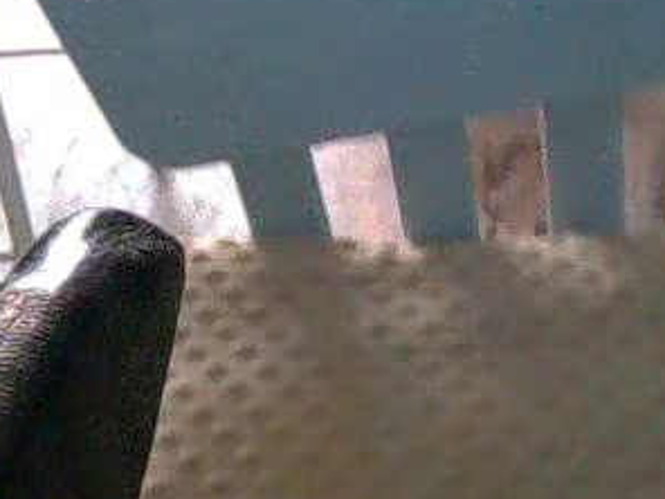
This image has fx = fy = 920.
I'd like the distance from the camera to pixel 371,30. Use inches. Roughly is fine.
18 in.
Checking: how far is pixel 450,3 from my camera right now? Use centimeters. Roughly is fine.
44 cm.
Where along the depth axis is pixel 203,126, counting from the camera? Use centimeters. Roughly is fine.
48 cm.
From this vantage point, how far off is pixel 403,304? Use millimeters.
476 mm.
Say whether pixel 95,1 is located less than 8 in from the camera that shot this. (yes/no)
No.
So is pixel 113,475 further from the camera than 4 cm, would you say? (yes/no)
Yes.
